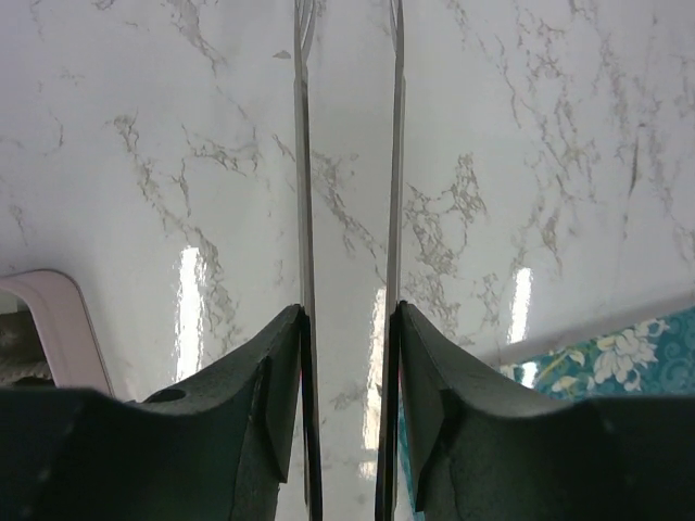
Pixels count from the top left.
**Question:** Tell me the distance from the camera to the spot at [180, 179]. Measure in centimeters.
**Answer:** 28.0

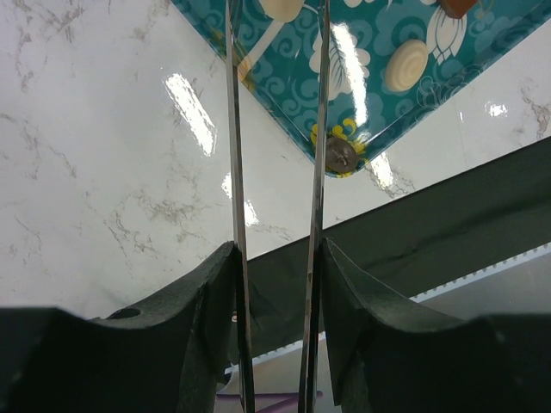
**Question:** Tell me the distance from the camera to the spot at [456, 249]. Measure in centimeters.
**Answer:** 33.7

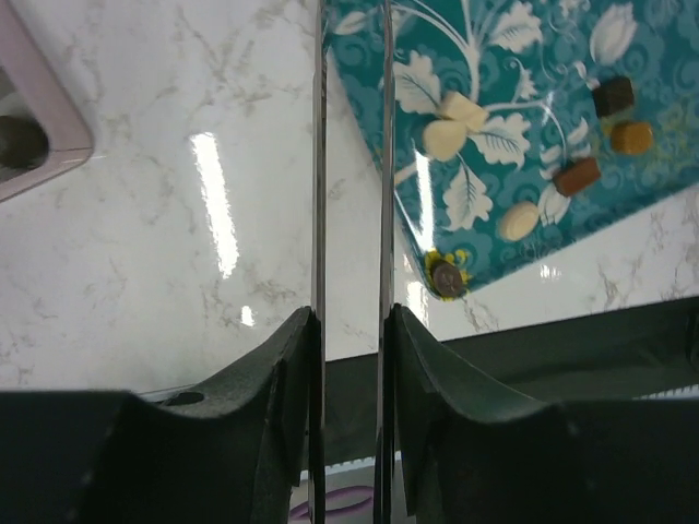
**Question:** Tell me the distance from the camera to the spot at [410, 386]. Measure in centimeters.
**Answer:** 9.8

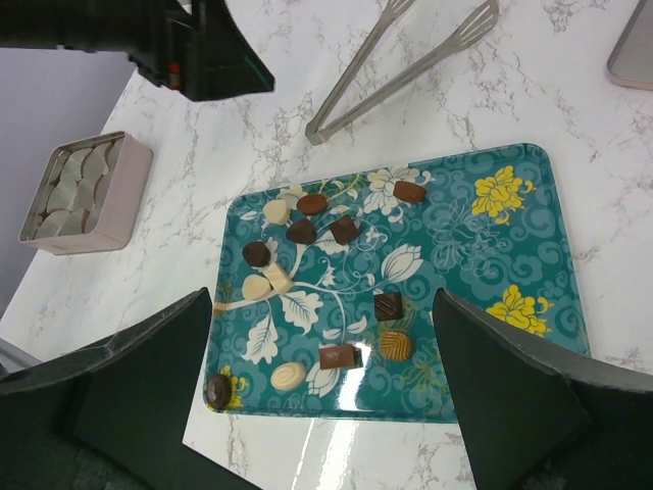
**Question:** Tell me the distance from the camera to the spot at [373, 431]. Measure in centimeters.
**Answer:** 37.2

